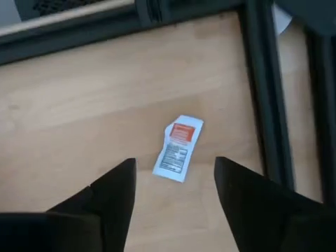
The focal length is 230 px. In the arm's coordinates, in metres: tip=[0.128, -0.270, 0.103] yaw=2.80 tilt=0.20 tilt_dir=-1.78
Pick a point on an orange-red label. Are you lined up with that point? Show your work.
Orange-red label: at (182, 132)
Going straight down, the gripper lands at: (167, 129)
Error right in the image ≈ 0.014 m
Error up in the image ≈ -0.004 m
Image right, in the arm's axes = (cos(yaw), sin(yaw)) = (cos(2.80), sin(2.80)) = (-0.942, 0.335)
Image up, in the arm's axes = (-sin(yaw), cos(yaw)) = (-0.335, -0.942)
Move = error right * image right + error up * image up = 0.014 * (-0.942, 0.335) + (-0.004) * (-0.335, -0.942) = (-0.012, 0.008) m
Target = tip + move = (0.128, -0.270) + (-0.012, 0.008) = (0.116, -0.262) m
Length of the move = sqrt((-0.012)^2 + 0.008^2) = 0.014 m
Lined up (within 0.02 m)? 0.014 < 0.02, so yes
